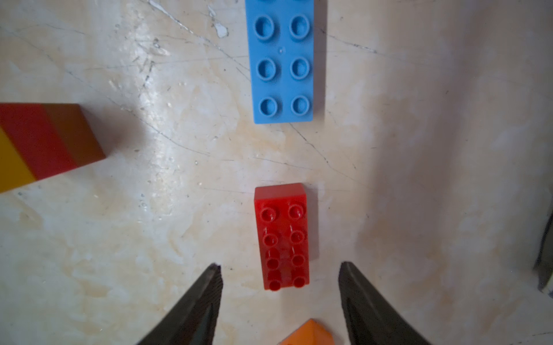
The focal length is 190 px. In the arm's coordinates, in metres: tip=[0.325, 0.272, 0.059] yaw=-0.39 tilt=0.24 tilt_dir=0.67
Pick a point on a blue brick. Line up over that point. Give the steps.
Blue brick: pixel (279, 20)
Going straight down, the gripper lands at: (274, 244)
Gap right in the picture ≈ 0.003 m
Gap up in the picture ≈ 0.116 m
Picture right, in the arm's axes = (cos(yaw), sin(yaw)) = (cos(-0.39), sin(-0.39)) = (0.925, -0.380)
Picture up, in the arm's axes = (-sin(yaw), cos(yaw)) = (0.380, 0.925)
Move = gap right × picture right + gap up × picture up = 0.003 × (0.925, -0.380) + 0.116 × (0.380, 0.925) = (0.047, 0.106) m
Target = tip + move = (0.325, 0.272) + (0.047, 0.106) = (0.372, 0.378) m
Distance to move = √(0.047² + 0.106²) = 0.116 m
Already lined up (within 0.02 m)? 0.116 ≥ 0.02, so no
